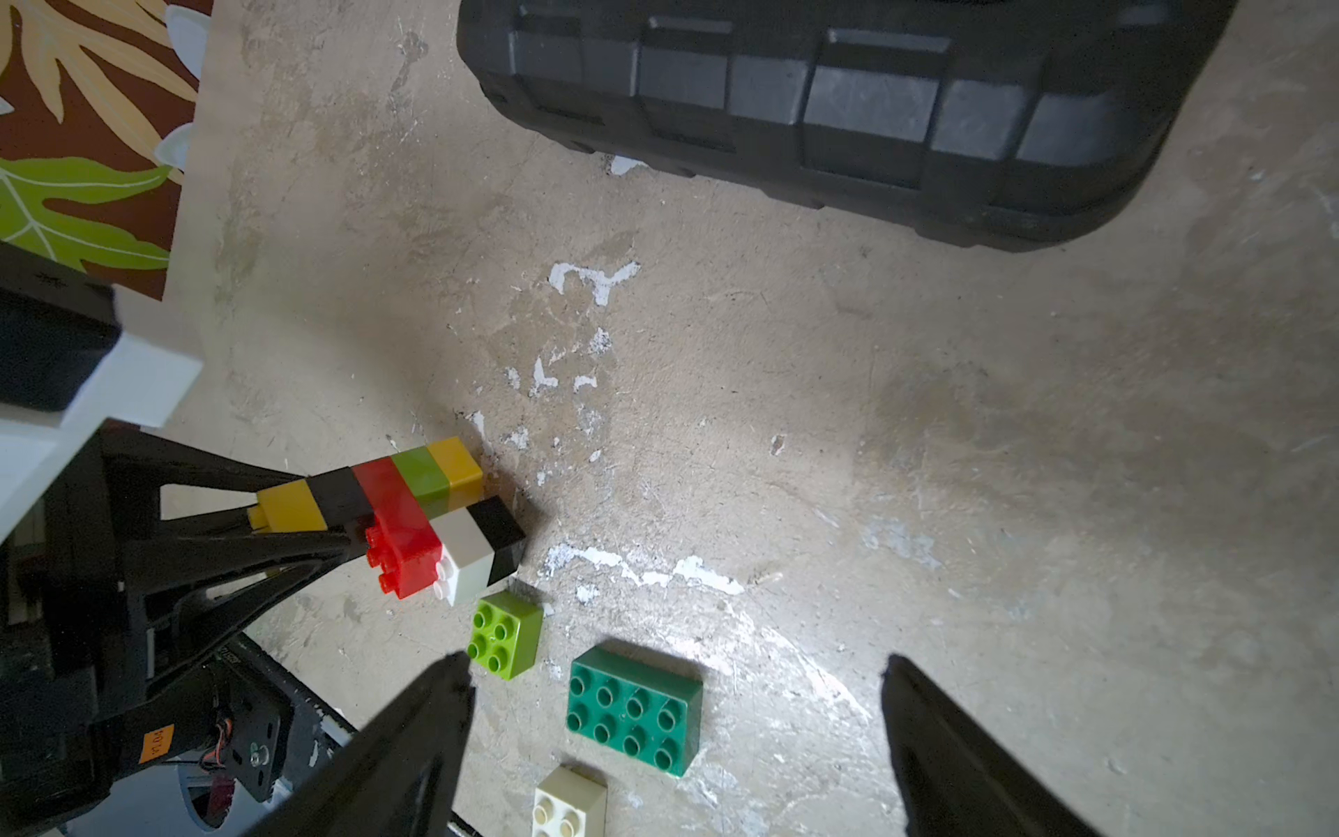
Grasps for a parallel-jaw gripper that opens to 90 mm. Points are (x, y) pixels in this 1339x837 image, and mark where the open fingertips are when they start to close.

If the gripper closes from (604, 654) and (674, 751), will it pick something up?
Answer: No

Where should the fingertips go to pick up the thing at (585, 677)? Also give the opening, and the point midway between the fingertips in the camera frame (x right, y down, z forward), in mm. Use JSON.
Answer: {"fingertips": [[623, 762], [644, 633]], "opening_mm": 62, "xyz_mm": [-16, 131, 234]}

